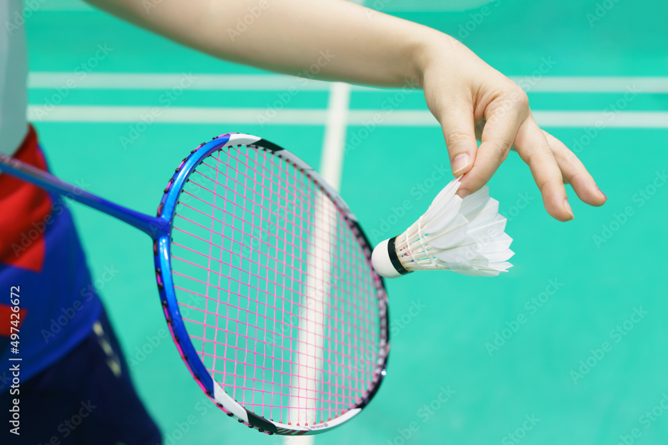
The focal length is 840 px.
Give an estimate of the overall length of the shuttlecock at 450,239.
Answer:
approximately 84 millimeters
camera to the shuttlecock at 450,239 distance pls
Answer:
approximately 511 millimeters
